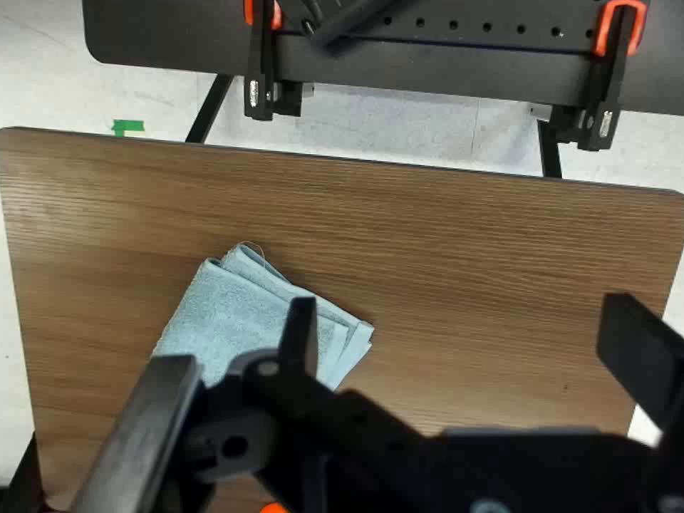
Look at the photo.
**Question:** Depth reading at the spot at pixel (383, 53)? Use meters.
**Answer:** 0.424 m

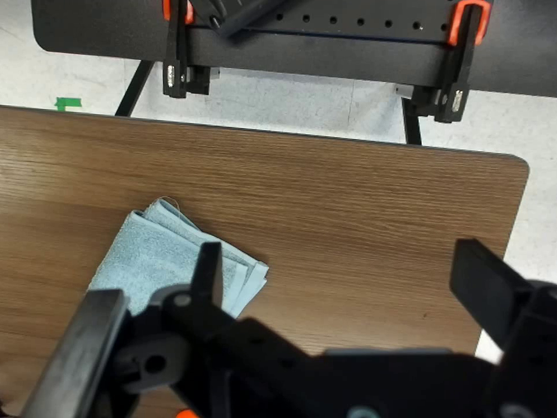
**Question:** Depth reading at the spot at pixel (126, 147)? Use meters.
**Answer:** 0.477 m

